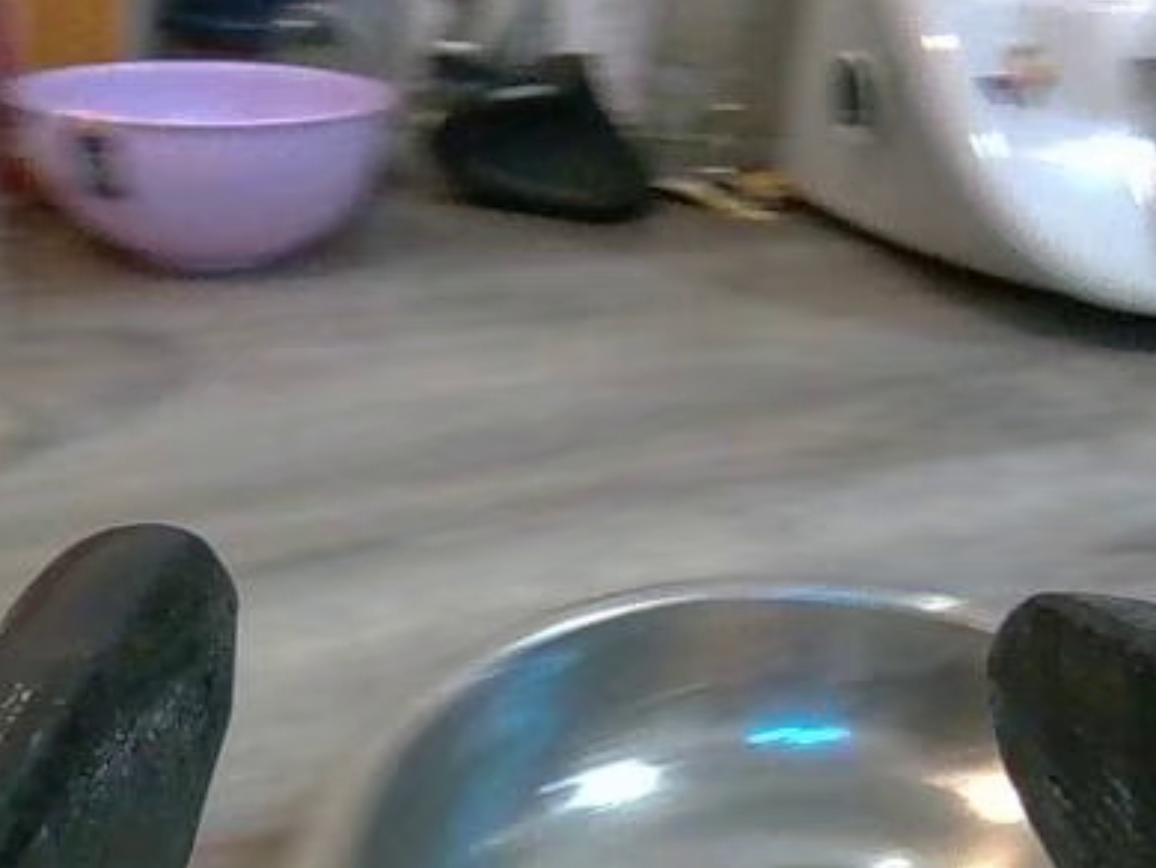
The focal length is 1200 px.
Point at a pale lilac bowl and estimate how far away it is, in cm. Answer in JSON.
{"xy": [194, 164], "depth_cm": 42.3}
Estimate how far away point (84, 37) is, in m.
0.515
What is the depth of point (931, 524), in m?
0.318
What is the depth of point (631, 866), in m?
0.189
